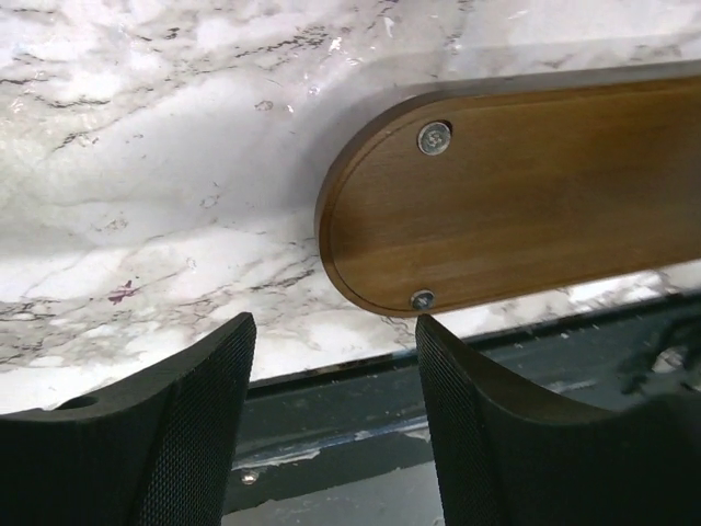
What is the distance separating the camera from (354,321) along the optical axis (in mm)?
233

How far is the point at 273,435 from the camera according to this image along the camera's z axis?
0.28m

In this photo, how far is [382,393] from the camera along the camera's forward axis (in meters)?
0.28

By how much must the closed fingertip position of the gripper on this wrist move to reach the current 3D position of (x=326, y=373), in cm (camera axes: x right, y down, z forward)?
(-1.0, 4.4, 11.0)

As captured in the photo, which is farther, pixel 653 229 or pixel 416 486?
pixel 416 486

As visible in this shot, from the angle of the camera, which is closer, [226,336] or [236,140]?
[226,336]

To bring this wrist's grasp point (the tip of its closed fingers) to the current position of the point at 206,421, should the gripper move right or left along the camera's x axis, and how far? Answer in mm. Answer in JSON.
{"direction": "left", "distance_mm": 28}

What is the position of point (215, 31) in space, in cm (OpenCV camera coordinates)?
(-4.4, -7.6, 13.6)

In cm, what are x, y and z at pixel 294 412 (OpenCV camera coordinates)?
(-3.8, 9.0, 26.9)

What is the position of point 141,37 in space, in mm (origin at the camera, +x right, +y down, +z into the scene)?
(-66, -72, 132)

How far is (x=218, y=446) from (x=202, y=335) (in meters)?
0.11

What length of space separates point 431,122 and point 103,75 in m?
0.11

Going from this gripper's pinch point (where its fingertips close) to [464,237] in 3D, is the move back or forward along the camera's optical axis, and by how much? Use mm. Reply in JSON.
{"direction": "forward", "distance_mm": 31}

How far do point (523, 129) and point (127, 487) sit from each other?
15.7 centimetres

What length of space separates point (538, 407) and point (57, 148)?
0.16m

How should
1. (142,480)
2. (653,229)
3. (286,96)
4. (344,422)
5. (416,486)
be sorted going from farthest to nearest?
(416,486) > (344,422) > (653,229) > (286,96) > (142,480)

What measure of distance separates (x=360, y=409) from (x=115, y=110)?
222mm

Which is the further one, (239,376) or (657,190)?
(657,190)

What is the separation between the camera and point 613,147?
0.563 ft

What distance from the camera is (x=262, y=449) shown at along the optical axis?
0.28 metres

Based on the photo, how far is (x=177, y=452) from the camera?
0.276 ft

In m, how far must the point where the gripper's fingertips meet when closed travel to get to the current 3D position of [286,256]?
0.06

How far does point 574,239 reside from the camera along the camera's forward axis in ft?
0.65

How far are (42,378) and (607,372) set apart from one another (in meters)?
0.38

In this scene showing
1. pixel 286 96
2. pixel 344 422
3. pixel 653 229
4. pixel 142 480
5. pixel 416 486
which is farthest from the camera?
pixel 416 486

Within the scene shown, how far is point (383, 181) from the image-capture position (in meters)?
0.15

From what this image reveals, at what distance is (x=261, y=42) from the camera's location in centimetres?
14.1
